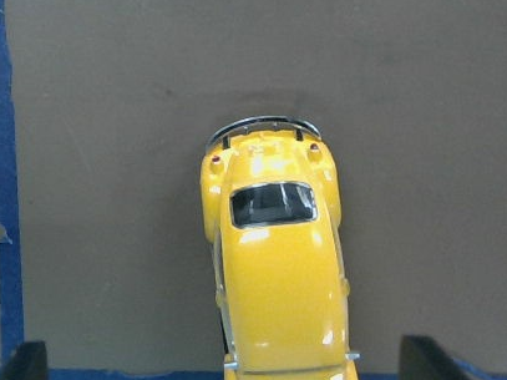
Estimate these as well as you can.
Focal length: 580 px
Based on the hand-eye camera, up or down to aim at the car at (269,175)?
Up.
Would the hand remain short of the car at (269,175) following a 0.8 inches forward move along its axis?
Yes.
